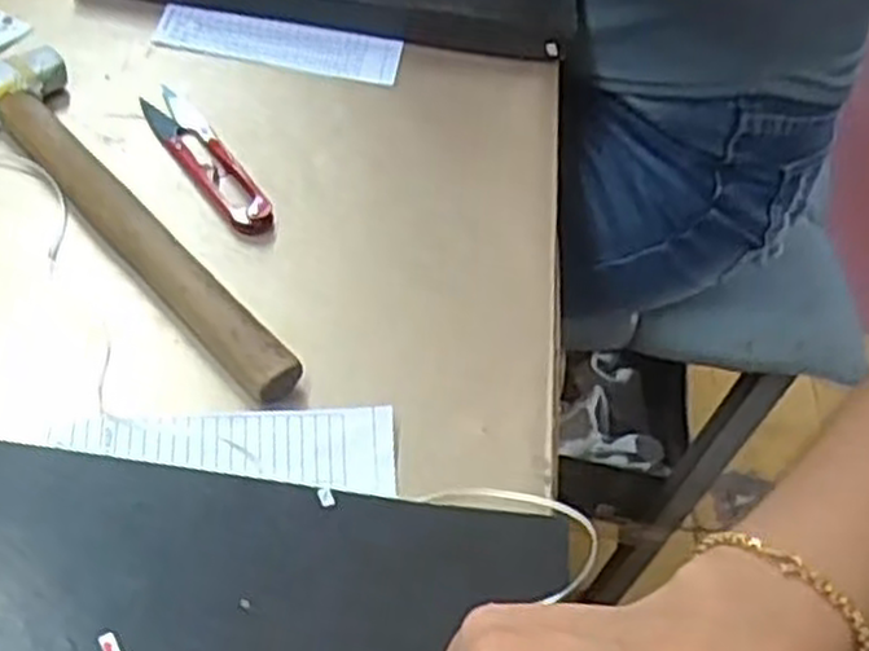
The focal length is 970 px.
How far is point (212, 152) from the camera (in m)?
0.504
